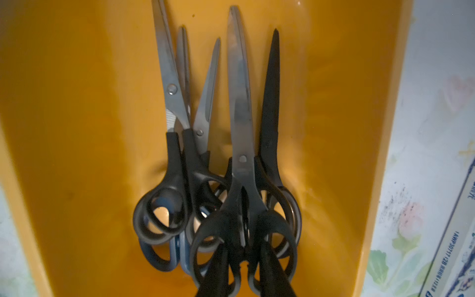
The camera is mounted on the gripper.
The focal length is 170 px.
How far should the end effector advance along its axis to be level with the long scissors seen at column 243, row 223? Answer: Around 0.011 m
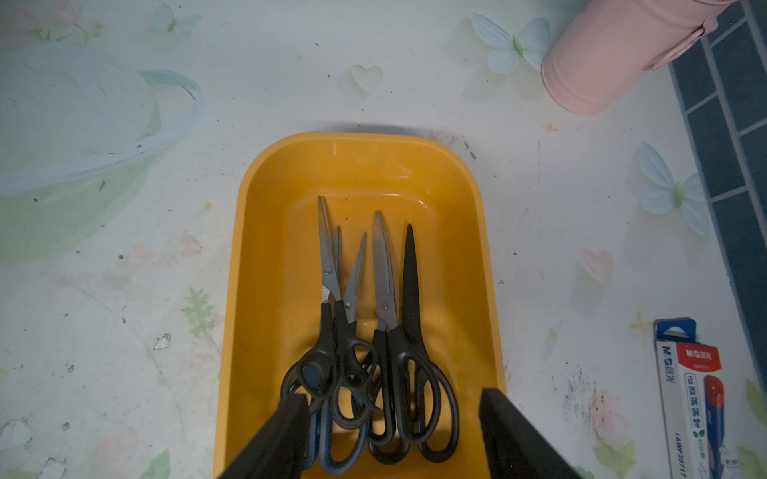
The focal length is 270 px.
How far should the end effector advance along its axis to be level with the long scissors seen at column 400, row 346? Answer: Around 0.091 m
